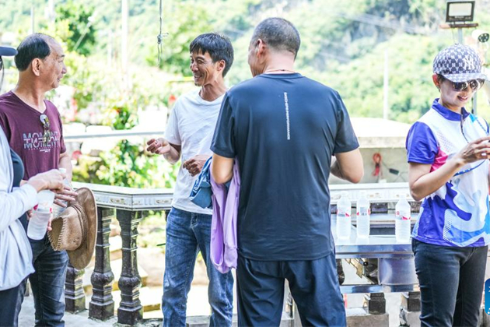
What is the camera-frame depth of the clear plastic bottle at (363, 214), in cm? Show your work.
Edge pixels: (363, 192), (363, 240)
True size across the line of sight ≈ 23.1 cm
Apparent size = 240 − 192 = 48 px
Focal length ≈ 630 px
Depth = focal length × true size ÷ apparent size = 630 × 23.1 ÷ 48 = 303.2 cm
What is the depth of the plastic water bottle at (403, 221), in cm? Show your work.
Edge pixels: (403, 193), (402, 242)
True size across the line of sight ≈ 22.8 cm
Apparent size = √((403 − 402)² + (242 − 193)²) = 49 px
Depth = focal length × true size ÷ apparent size = 630 × 22.8 ÷ 49 = 293.1 cm
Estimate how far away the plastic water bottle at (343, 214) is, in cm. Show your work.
Edge pixels: (343, 193), (343, 242)
True size across the line of sight ≈ 23.6 cm
Apparent size = 242 − 193 = 49 px
Depth = focal length × true size ÷ apparent size = 630 × 23.6 ÷ 49 = 303.4 cm
